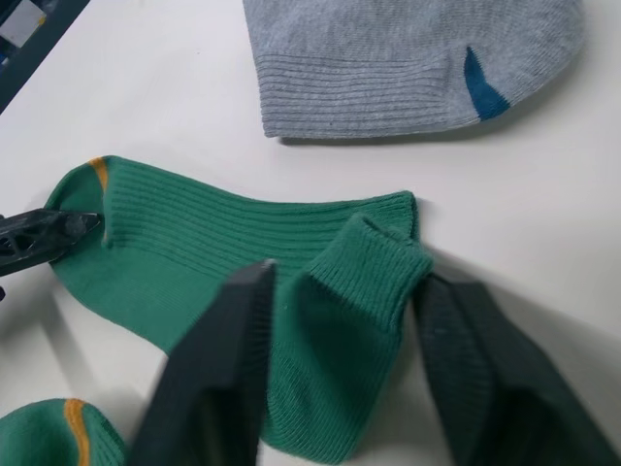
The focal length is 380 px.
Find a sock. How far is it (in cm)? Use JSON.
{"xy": [350, 68], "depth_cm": 14.8}
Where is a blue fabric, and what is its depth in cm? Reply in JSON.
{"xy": [490, 104], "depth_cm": 11.6}
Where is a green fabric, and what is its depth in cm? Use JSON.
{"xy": [352, 259], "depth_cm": 9.8}
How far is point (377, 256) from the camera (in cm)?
9.5
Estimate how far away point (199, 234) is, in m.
0.161
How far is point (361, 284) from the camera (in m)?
0.096
